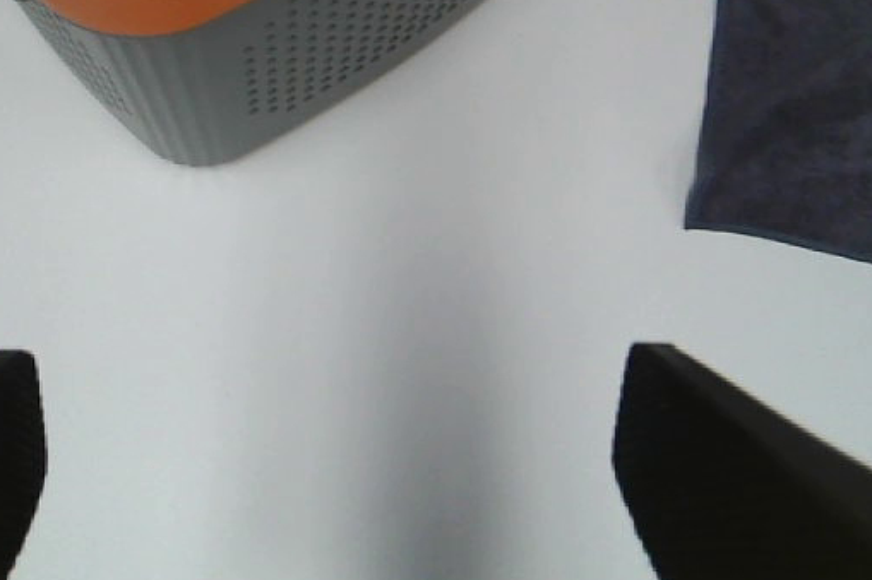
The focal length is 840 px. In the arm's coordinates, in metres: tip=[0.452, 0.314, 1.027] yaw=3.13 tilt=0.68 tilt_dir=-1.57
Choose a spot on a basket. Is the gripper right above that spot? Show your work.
Basket: pixel (216, 50)
Going straight down, the gripper lands at: (321, 449)
Gap right in the image ≈ -0.043 m
Gap up in the image ≈ 0.144 m
Image right, in the arm's axes = (cos(yaw), sin(yaw)) = (cos(3.13), sin(3.13)) = (-1.000, 0.012)
Image up, in the arm's axes = (-sin(yaw), cos(yaw)) = (-0.012, -1.000)
Move = gap right × image right + gap up × image up = -0.043 × (-1.000, 0.012) + 0.144 × (-0.012, -1.000) = (0.041, -0.145) m
Target = tip + move = (0.452, 0.314) + (0.041, -0.145) = (0.493, 0.169) m
Distance to move = √(0.041² + (-0.145)²) = 0.151 m
Lined up (within 0.02 m)? 0.151 ≥ 0.02, so no
